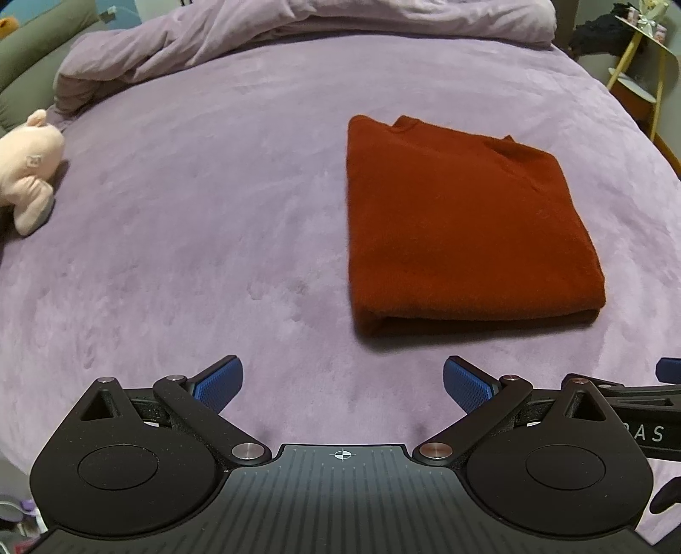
I'd like to know the distance between the point at <553, 83> and the point at <378, 330>. Answer in inches.
~25.3 inches
Say which is nearer to the lens: the point at <456, 154> or the point at <234, 336>.
the point at <234, 336>
Is the point at <250, 382> less than 20 inches from the camera? (Y/N)
Y
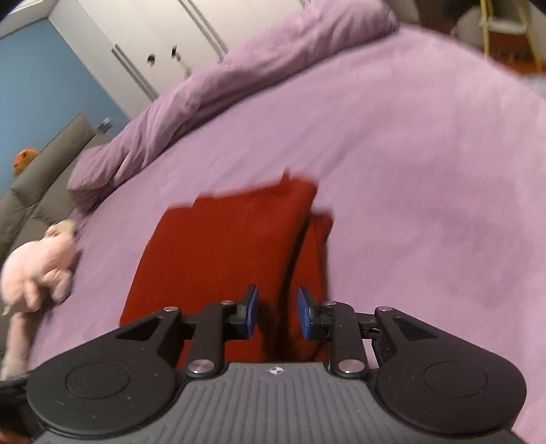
I'd like to know the distance between the point at <215, 53> and the point at <386, 168>. Answer in inches.
~82.0 inches
Say which is nearer to the lens: the point at <182, 32> or the point at <436, 155>.
the point at <436, 155>
Is the point at <283, 217> less than 3 inches from the camera? (Y/N)
N
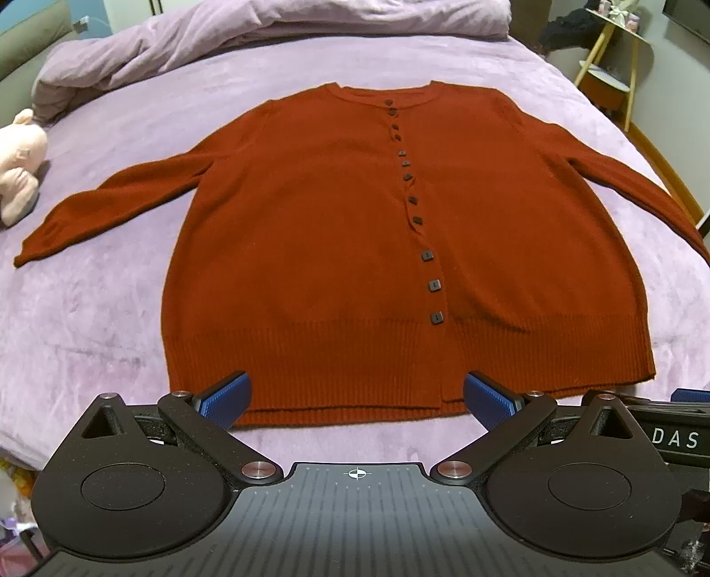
I'd like to know the distance between the point at <197, 333> and the point at <309, 314>. Answer in inches.
~3.8 inches
Say which is nearer to the lens: the point at <502, 109> or the point at <309, 314>.
the point at <309, 314>
Is the point at <623, 155> less than 9 inches from the camera? (Y/N)
N
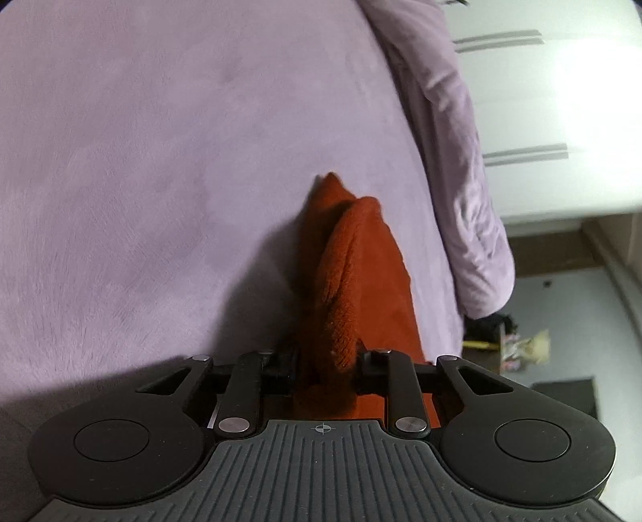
I'd like to know the distance between the point at <398, 70> and the point at <140, 160>. Answer in inches.
~26.0 inches
Say which is nearer to the lens: the point at <302, 99> or the point at <140, 160>.
the point at <140, 160>
Is the point at <576, 315> less than 30 inches from the camera? (Y/N)
N
